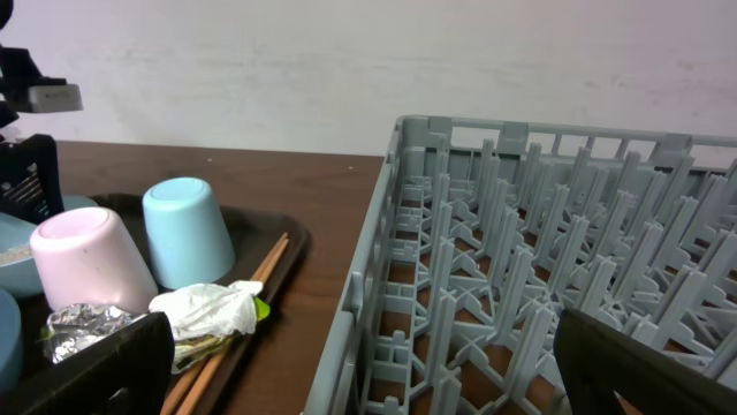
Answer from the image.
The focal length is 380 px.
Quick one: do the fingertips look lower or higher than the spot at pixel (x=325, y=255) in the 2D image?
lower
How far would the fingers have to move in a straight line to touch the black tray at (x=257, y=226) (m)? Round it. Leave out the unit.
0.35
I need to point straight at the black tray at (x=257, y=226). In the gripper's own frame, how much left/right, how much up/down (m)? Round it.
left by 0.13, down by 0.13
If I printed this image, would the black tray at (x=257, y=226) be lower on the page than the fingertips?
no
